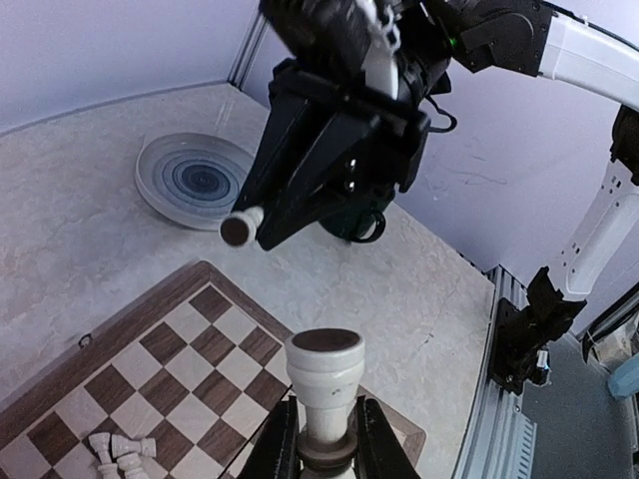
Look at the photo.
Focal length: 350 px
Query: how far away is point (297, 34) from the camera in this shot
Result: 128 mm.
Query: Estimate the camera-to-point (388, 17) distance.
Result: 130 mm.
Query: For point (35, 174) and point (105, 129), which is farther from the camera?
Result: Point (105, 129).
